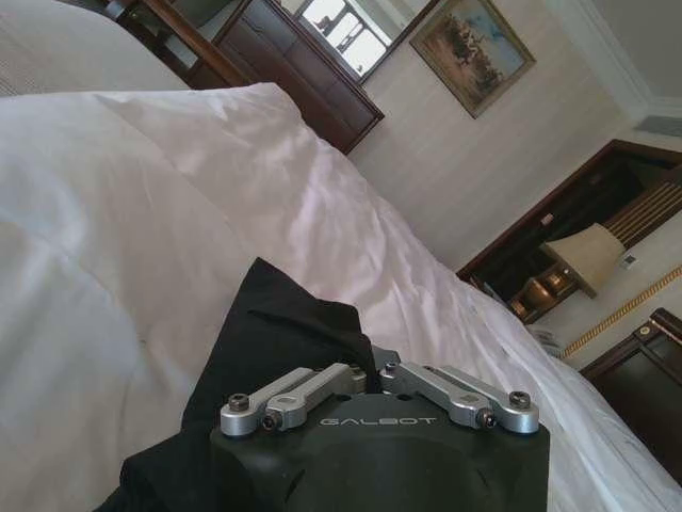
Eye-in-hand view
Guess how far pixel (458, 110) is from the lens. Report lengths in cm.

Somewhere near 337 centimeters.

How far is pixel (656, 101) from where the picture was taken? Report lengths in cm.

326 centimeters, roughly.

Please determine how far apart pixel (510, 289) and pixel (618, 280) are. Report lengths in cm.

Close to 126 centimeters.

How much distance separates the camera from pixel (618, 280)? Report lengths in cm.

Roughly 250 centimeters.

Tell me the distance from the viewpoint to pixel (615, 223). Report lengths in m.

2.79 meters from the camera.

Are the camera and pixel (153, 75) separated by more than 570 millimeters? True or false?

True

